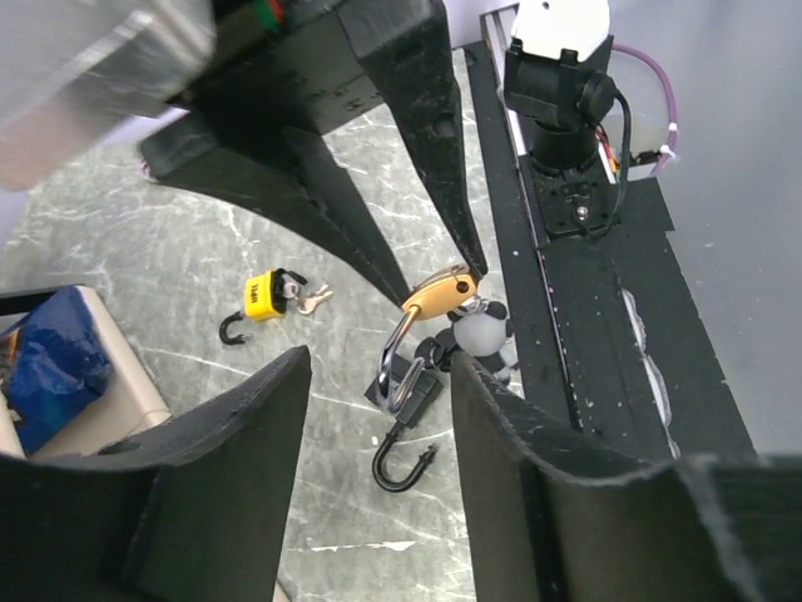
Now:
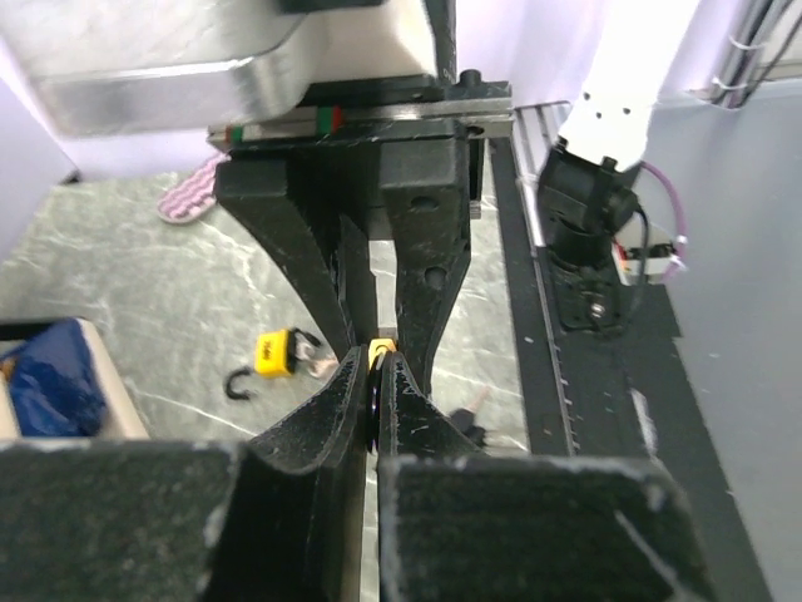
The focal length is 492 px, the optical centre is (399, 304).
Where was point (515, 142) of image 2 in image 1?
[494, 49]
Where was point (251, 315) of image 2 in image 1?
[239, 262]
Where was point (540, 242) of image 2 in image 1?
[522, 150]
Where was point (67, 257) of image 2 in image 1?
[63, 230]
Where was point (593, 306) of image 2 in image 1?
[578, 209]
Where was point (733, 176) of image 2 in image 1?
[733, 49]
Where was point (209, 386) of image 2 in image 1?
[206, 335]
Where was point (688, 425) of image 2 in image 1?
[681, 319]
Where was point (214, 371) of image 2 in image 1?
[209, 320]
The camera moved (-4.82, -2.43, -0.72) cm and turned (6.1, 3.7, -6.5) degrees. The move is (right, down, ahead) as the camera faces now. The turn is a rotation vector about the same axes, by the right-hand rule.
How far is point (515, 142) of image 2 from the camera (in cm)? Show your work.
Same point in image 1: (494, 49)
Lens distortion: small
Without the rotation = (494, 49) rotated by (-6.1, -3.7, 6.5) degrees = (482, 124)
Parallax in x = 482 - 515 = -33 px
Pixels from centre = 482 - 399 = 83 px
Depth = (focal length * move right - pixels from centre * move ahead) / parallax = (492 * (-4.82) - 83 * (-0.72)) / (-33) = (-2371.44 - (-59.76)) / (-33) = -2311.68 / (-33) = 70.1 cm
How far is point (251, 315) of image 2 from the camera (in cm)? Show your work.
Same point in image 1: (239, 262)
Lens distortion: small
Without the rotation = (239, 262) rotated by (-6.1, -3.7, 6.5) degrees = (207, 294)
Parallax in x = 207 - 251 = -44 px
Pixels from centre = 207 - 399 = -192 px
Depth = (focal length * move right - pixels from centre * move ahead) / parallax = (492 * (-4.82) - (-192) * (-0.72)) / (-44) = (-2371.44 - 138.24) / (-44) = -2509.68 / (-44) = 57.0 cm
